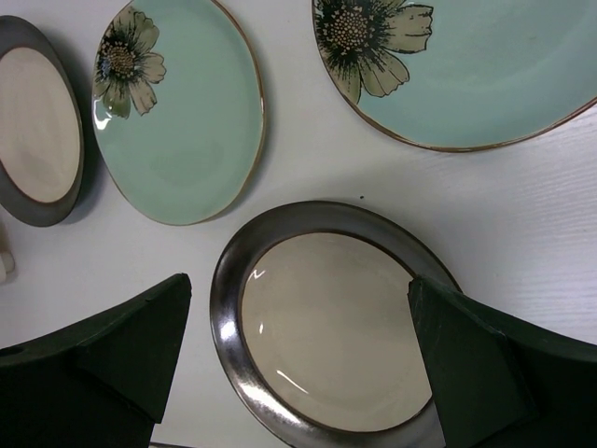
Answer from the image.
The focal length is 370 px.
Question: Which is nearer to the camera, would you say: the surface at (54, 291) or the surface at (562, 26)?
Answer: surface at (562, 26)

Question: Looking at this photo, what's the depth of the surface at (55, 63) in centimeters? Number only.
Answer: 36.5

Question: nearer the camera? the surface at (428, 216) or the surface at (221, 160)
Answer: surface at (428, 216)

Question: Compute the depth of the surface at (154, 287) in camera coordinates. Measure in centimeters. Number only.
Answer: 12.6

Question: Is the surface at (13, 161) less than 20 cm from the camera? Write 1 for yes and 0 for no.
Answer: 0

